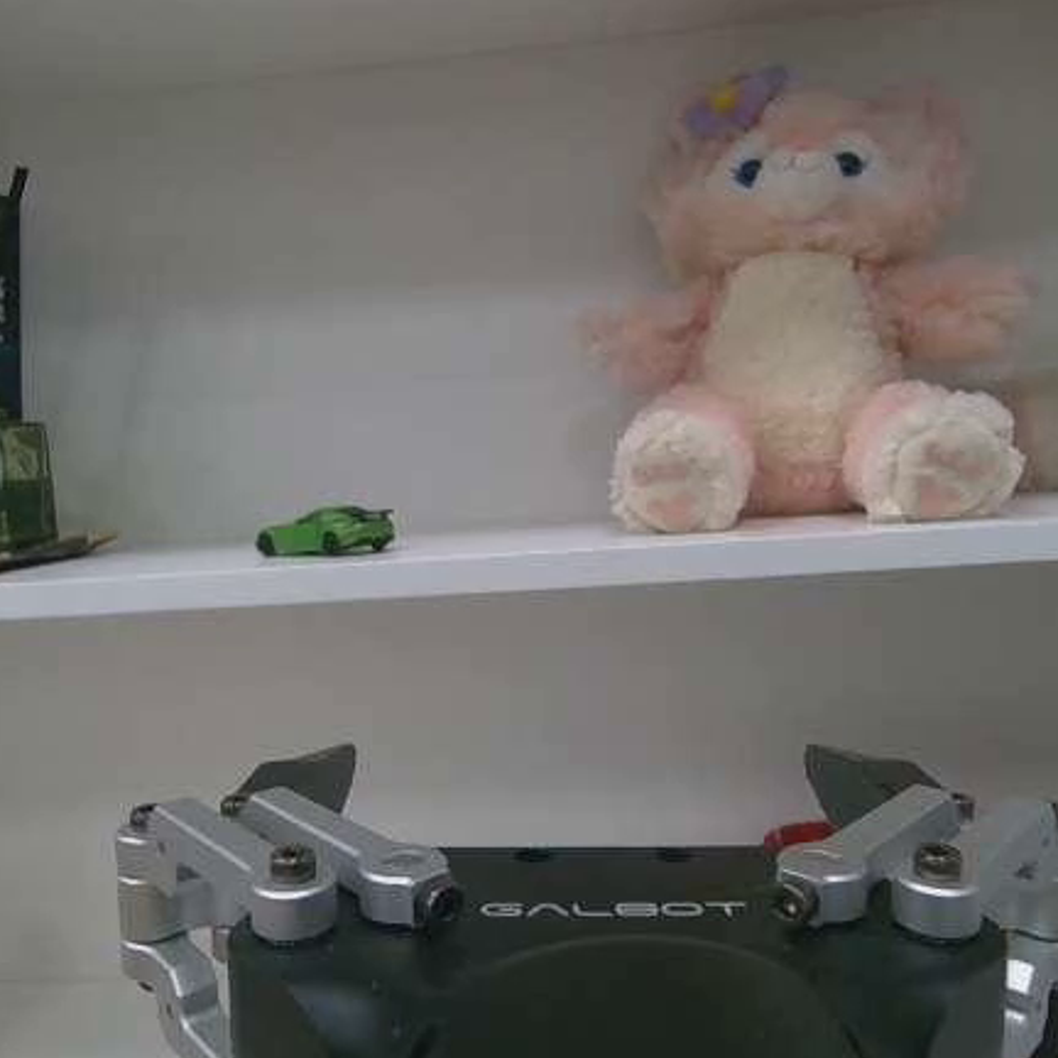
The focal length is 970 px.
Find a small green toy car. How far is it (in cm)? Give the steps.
Position in the image: (336, 530)
Opposite edges: (257, 538), (394, 525)
Size in pixels = sqrt((394 - 257)^2 + (538 - 525)^2) = 138 px
Physical size ≈ 7.6 cm
Depth = focal length * physical size / size in pixels = 970 * 7.6 / 138 = 53.4 cm
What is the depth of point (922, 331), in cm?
54.0
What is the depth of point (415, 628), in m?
0.71
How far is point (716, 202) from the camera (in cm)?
57.0
